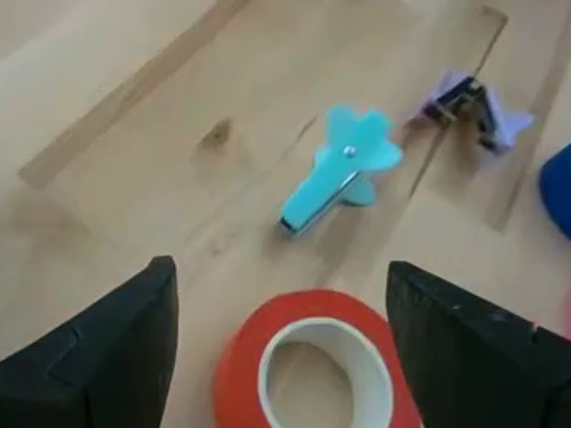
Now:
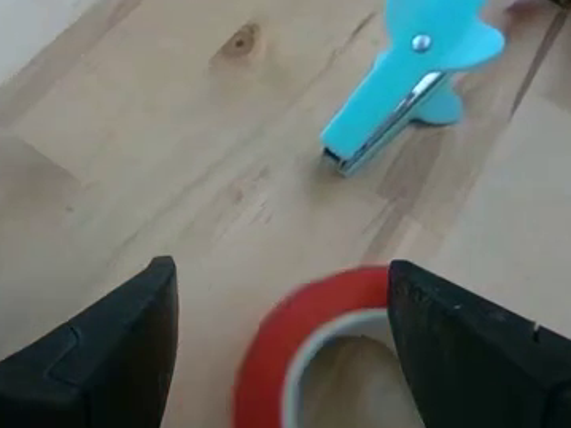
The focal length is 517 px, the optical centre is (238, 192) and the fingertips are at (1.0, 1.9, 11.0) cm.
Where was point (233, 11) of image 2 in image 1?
[212, 110]
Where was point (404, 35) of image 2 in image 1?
[338, 145]
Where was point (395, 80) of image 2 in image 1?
[331, 174]
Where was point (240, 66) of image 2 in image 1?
[218, 153]
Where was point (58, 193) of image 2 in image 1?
[80, 243]
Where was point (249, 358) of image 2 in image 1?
[226, 361]
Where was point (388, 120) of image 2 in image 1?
[326, 201]
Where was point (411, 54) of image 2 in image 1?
[342, 158]
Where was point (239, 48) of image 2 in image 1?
[217, 139]
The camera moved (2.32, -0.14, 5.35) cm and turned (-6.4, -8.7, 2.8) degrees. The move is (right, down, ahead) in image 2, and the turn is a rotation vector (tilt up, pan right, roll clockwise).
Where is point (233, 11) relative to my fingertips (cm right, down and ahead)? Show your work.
In image 1: (212, 110)
Lens distortion: small
Without the rotation = (212, 110) rotated by (6.4, 8.7, -2.8) degrees = (286, 48)
Disparity in x = 286 - 233 = 53 px
Pixels from centre = 286 - 238 = 48 px
Depth = (focal length * move right - pixels from centre * move ahead) / disparity = (517 * 2.32 - 48 * 5.35) / 53 = (1199.44 - 256.8) / 53 = 942.64 / 53 = 17.8 cm
Right of the camera = (x - centre x) * depth / focal length = (233 - 238) * 17.8 / 517 = -0.2 cm
Down from the camera = (y - centre y) * depth / focal length = (11 - 192) * 17.8 / 517 = -6.2 cm
Offset = (right, down, depth) - fingertips = (-0.2, -6.2, 17.8) - (1.0, 1.9, 11.0) = (-1.2, -8.1, 6.8) cm
Between the fingers? no
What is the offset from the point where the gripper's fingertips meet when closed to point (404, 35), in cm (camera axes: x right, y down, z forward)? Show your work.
In image 1: (338, 145)
Lens distortion: small
Without the rotation = (338, 145) rotated by (6.4, 8.7, -2.8) degrees = (421, 75)
Disparity in y = 75 - 35 = 40 px
Pixels from centre = 75 - 192 = -117 px
Depth = (focal length * move down - pixels from centre * move ahead) / disparity = (517 * (-0.14) - (-117) * 5.35) / 40 = (-72.38 - (-625.95)) / 40 = 553.57 / 40 = 13.8 cm
Right of the camera = (x - centre x) * depth / focal length = (404 - 238) * 13.8 / 517 = 4.4 cm
Down from the camera = (y - centre y) * depth / focal length = (35 - 192) * 13.8 / 517 = -4.2 cm
Offset = (right, down, depth) - fingertips = (4.4, -4.2, 13.8) - (1.0, 1.9, 11.0) = (3.4, -6.1, 2.8) cm
Between the fingers? no
